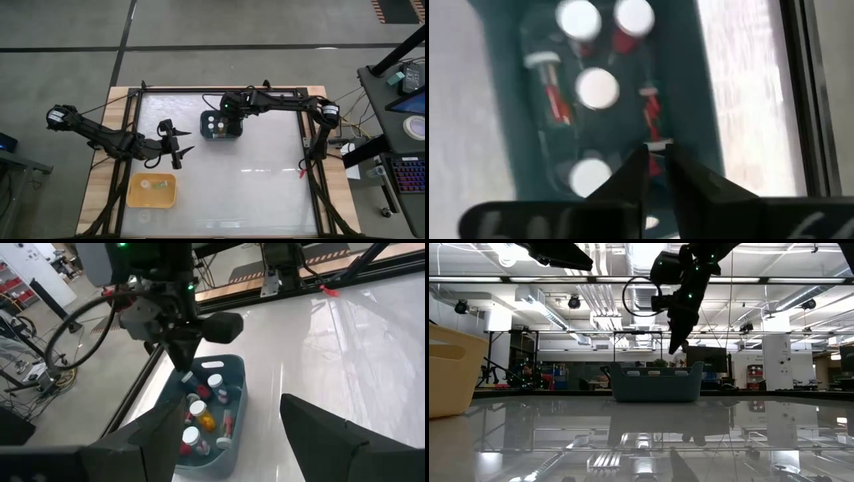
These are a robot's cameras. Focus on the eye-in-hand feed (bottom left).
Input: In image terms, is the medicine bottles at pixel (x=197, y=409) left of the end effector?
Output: yes
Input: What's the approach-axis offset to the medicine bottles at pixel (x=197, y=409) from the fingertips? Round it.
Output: 8 inches
